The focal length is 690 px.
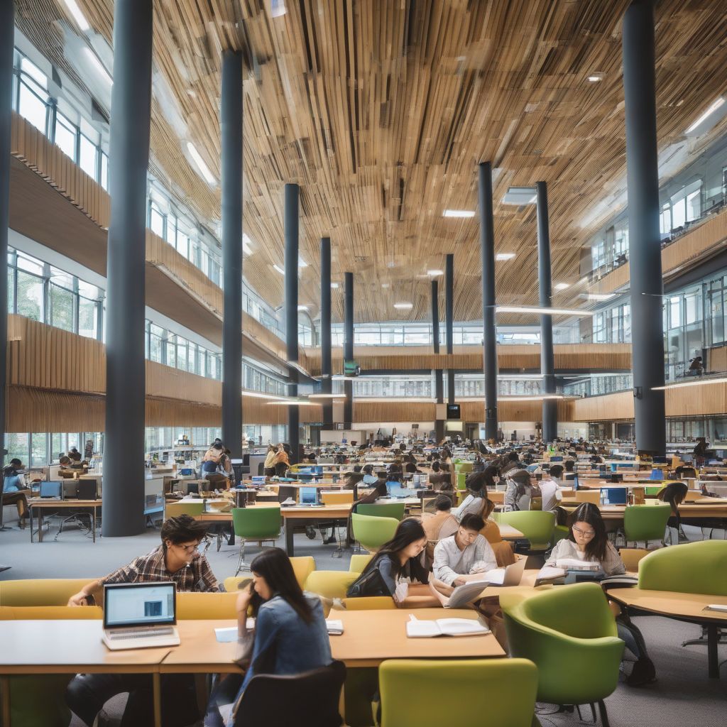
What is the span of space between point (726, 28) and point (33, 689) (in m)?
15.9

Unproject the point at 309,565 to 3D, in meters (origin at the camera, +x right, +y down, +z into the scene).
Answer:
(-0.35, 1.30, 4.45)

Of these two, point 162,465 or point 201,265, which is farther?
point 201,265

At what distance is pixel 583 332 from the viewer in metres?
39.3

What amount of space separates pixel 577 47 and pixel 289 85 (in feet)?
20.3

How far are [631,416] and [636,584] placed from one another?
2390 centimetres

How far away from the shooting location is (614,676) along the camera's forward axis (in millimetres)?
3359

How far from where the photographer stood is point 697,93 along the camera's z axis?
1641 cm

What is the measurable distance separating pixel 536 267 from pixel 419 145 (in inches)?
595

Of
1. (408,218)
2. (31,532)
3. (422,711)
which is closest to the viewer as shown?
(422,711)

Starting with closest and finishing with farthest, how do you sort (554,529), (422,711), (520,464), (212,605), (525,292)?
(422,711), (212,605), (554,529), (520,464), (525,292)

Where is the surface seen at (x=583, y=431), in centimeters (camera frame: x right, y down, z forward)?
(1274, 392, 4006)

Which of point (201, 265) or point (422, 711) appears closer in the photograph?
point (422, 711)

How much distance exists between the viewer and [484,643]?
3.13 metres

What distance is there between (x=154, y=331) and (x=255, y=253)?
7.49m

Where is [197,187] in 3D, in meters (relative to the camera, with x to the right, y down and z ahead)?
(-4.93, -5.21, 20.55)

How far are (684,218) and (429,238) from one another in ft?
30.6

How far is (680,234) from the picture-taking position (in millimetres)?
21422

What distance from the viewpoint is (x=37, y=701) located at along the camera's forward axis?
124 inches

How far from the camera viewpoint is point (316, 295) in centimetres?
3838

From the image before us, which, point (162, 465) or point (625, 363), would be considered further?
point (625, 363)

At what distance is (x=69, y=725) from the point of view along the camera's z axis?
348 cm

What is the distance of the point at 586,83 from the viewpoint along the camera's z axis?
15.8m
